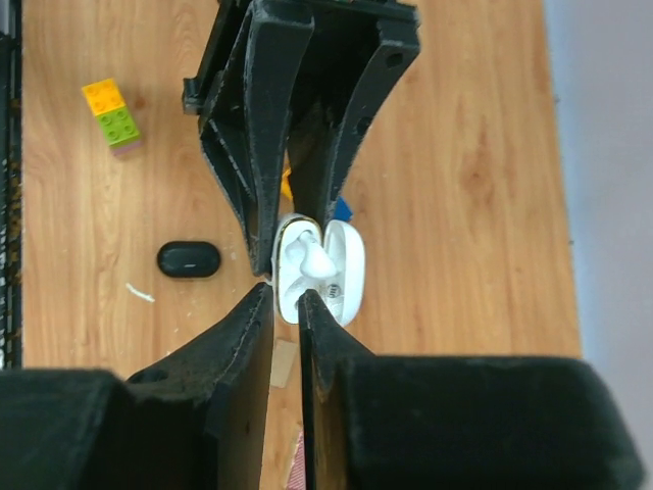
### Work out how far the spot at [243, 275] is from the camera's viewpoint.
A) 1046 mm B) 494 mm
B

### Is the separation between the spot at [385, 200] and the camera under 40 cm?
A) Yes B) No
B

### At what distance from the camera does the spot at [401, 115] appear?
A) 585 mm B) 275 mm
A

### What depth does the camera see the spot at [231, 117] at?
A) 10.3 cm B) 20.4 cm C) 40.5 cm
B

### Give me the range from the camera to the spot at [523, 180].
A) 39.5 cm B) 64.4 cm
B

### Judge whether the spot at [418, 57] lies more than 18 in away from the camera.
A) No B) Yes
B

